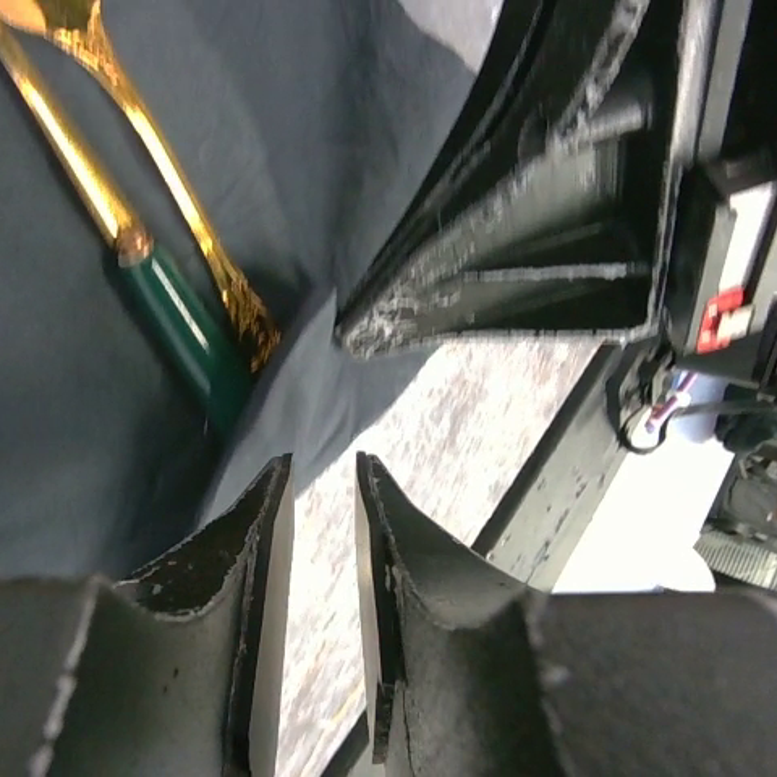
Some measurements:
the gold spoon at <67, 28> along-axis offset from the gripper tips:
4.1 centimetres
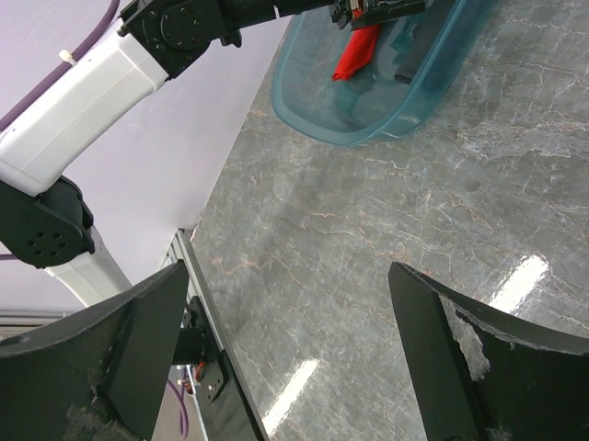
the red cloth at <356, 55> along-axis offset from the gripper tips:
36.4 centimetres
